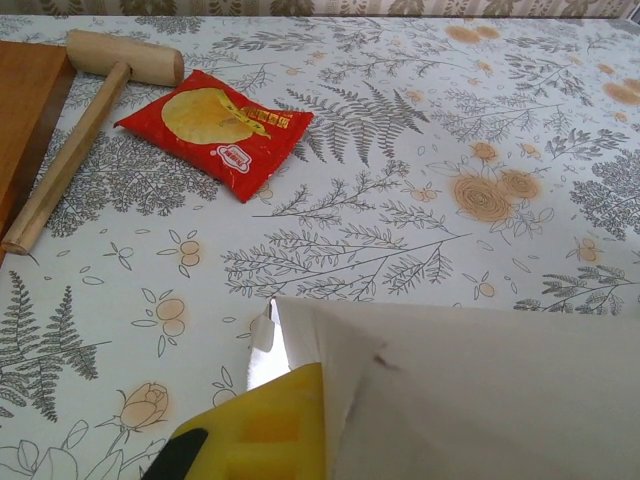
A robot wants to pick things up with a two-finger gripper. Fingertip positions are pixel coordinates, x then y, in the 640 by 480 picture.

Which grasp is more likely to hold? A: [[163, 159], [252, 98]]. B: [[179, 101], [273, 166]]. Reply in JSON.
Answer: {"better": "A", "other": "too_narrow"}

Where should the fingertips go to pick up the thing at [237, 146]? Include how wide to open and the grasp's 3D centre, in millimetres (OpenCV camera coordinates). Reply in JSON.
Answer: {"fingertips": [[174, 165], [264, 104]], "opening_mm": 90, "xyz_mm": [-67, -74, 264]}

